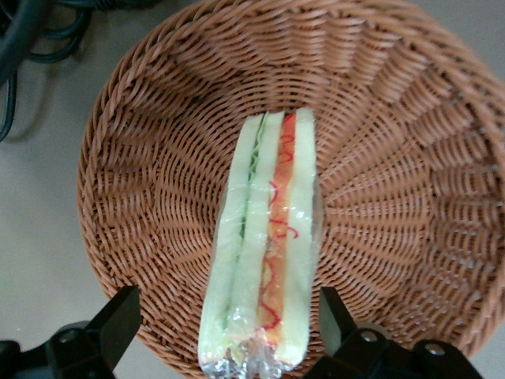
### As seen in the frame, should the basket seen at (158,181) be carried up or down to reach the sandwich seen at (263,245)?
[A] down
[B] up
[A]

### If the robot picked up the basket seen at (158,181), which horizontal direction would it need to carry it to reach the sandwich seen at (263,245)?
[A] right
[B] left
[A]

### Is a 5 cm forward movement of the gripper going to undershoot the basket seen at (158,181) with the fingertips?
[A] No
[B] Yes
[B]

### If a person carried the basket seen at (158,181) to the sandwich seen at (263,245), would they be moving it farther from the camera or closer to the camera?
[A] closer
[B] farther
[A]

